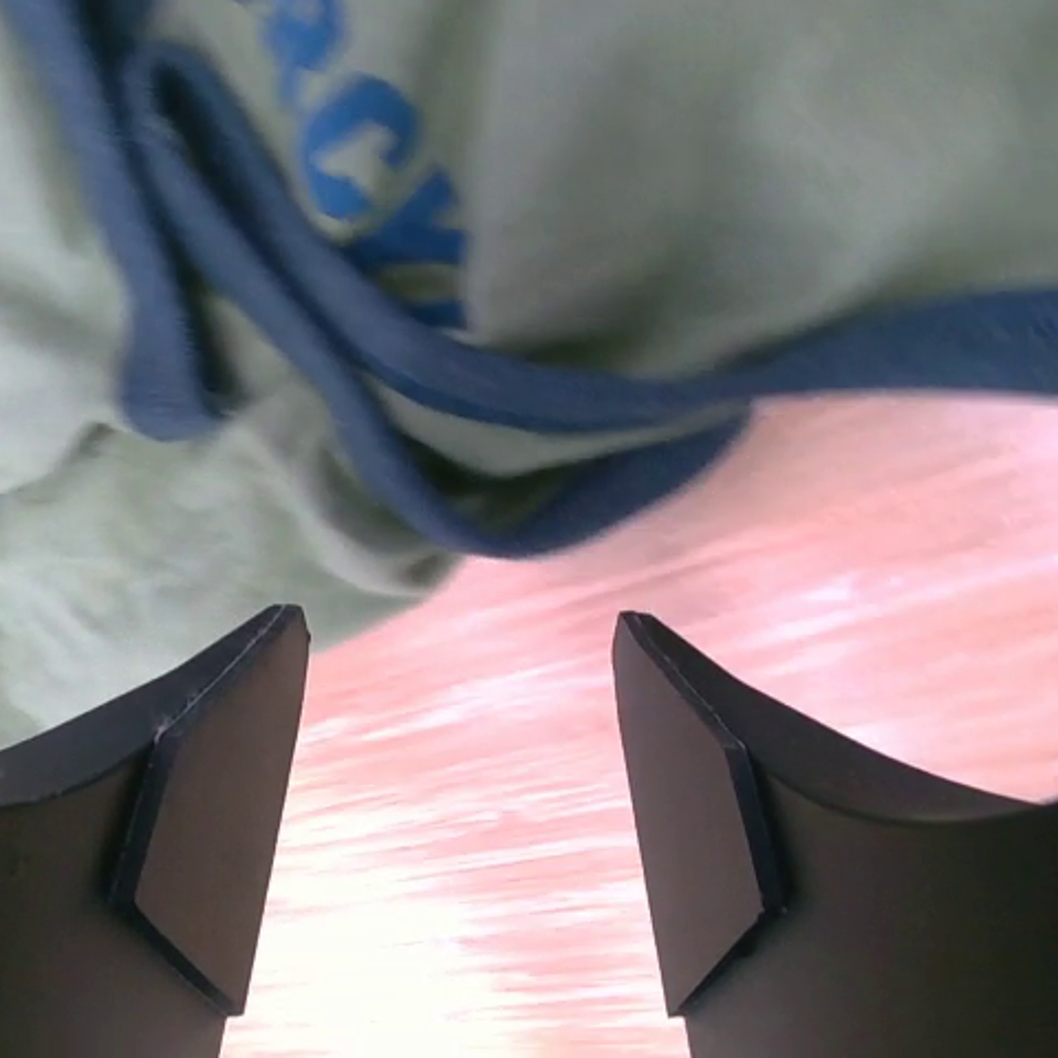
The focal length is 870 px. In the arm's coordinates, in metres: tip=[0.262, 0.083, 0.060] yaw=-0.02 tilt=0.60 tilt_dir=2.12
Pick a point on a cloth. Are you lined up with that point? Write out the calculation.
Cloth: pixel (93, 413)
Going straight down, the gripper lands at: (528, 538)
Error right in the image ≈ -0.095 m
Error up in the image ≈ 0.024 m
Image right, in the arm's axes = (cos(yaw), sin(yaw)) = (cos(-0.02), sin(-0.02)) = (1.000, -0.020)
Image up, in the arm's axes = (-sin(yaw), cos(yaw)) = (0.020, 1.000)
Move = error right × image right + error up × image up = -0.095 × (1.000, -0.020) + 0.024 × (0.020, 1.000) = (-0.095, 0.026) m
Goal = tip + move = (0.262, 0.083) + (-0.095, 0.026) = (0.167, 0.109) m
Length of the move = √((-0.095)² + 0.026²) = 0.098 m
Lined up (within 0.02 m)? 0.098 ≥ 0.02, so no
